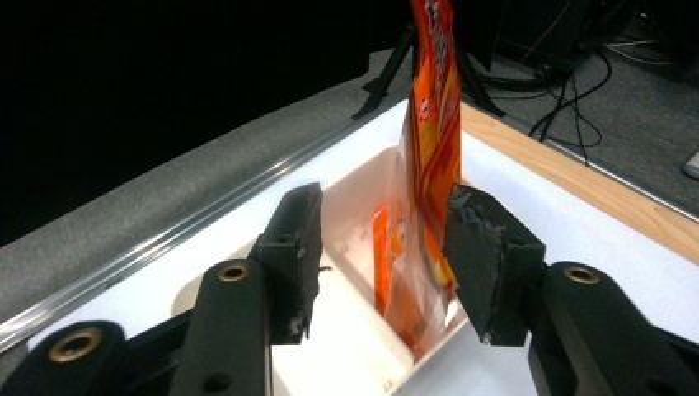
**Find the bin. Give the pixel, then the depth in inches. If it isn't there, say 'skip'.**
column 347, row 190, 12.4 in

